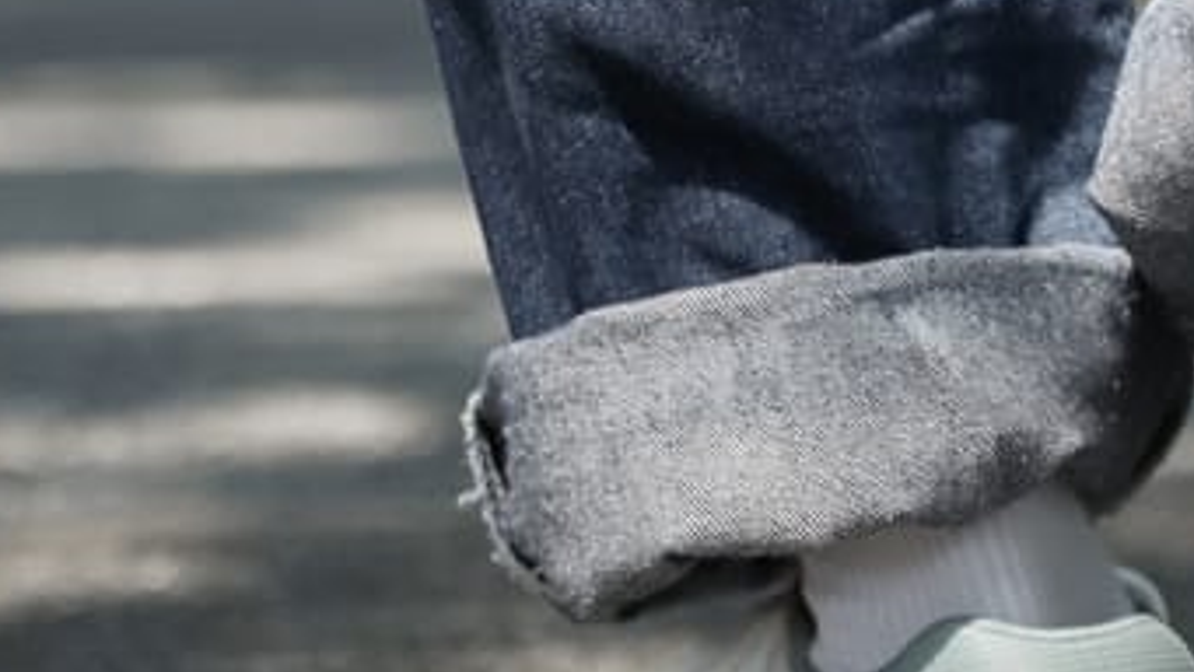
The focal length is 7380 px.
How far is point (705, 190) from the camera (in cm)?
153.6
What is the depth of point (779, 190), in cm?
153.4
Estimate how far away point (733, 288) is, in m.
1.521
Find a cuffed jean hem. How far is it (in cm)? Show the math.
Pixel: (817, 414)
Edges: (481, 477), (1181, 344)
Span in pixels = √((1181 - 481)² + (477 - 344)²) = 713 px
Physical span ≈ 14.6 cm
Depth = focal length · physical span / span in pixels = 7380 · 14.6 / 713 = 151.1 cm
